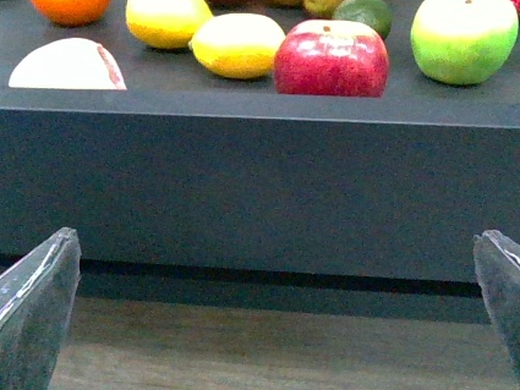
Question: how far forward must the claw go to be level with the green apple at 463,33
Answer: about 28.3cm

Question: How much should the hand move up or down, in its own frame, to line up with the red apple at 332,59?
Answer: 4.2cm down

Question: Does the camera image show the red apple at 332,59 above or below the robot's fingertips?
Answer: above

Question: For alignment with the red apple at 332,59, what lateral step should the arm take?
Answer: 5.4cm right

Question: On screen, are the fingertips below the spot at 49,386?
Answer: no

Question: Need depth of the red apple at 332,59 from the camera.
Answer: about 31.0cm

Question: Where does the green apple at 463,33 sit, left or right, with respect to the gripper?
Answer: right

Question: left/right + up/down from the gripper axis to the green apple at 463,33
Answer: 16.5cm right, 4.5cm down

